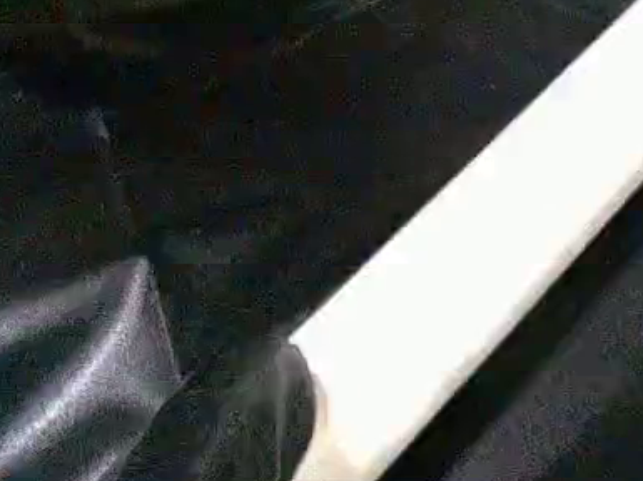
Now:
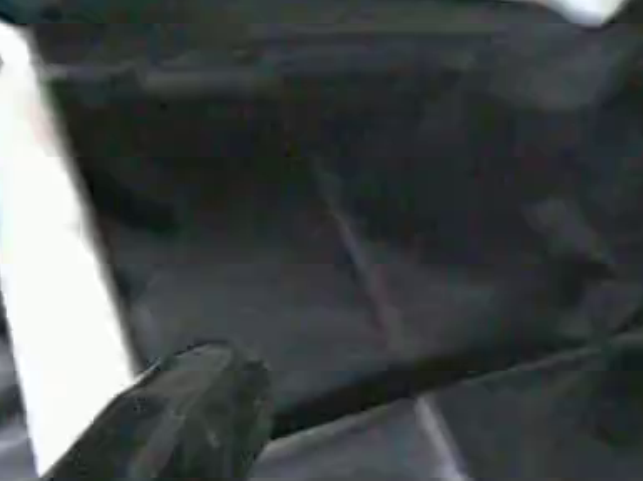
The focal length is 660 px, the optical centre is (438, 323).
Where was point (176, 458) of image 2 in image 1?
on the gripper
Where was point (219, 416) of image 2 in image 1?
on the gripper
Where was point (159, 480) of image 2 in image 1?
on the gripper
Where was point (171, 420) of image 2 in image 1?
on the gripper
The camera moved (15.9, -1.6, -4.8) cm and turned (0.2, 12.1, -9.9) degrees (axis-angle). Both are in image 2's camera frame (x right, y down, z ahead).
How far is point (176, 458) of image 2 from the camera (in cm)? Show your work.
In image 1: it moves with the camera, so can't triangulate
Depth by eye ≈ 7.1 cm
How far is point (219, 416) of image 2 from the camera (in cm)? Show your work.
In image 1: it moves with the camera, so can't triangulate
Depth by eye ≈ 8.2 cm
